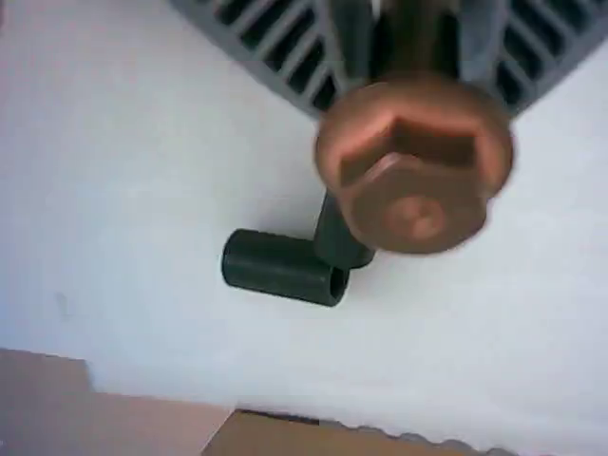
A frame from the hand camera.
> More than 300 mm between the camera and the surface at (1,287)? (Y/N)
N
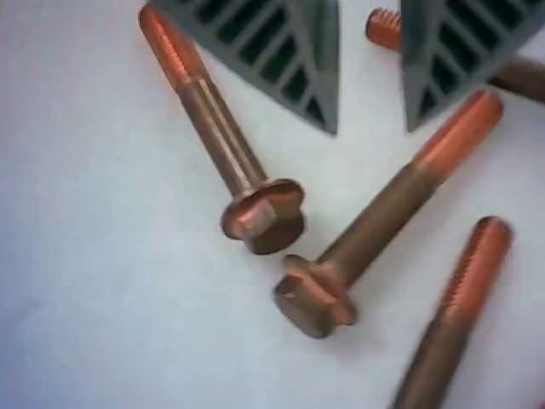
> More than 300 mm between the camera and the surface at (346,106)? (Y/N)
N
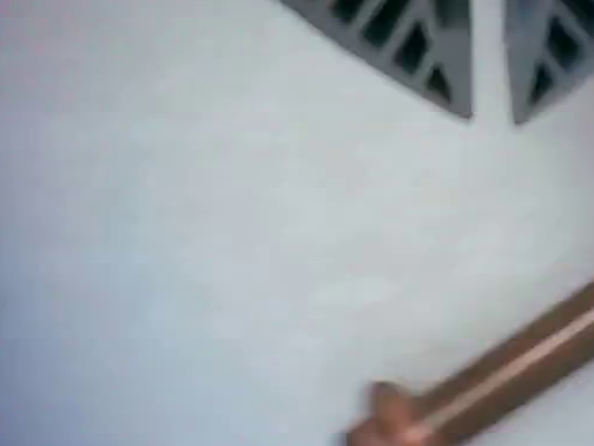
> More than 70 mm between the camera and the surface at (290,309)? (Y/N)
Y
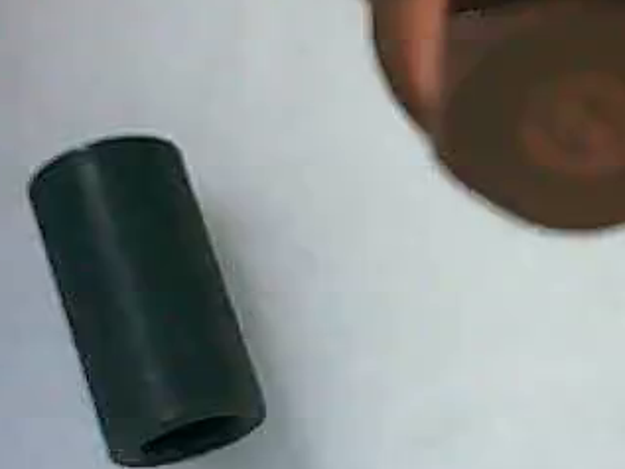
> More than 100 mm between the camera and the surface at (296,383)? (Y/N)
Y
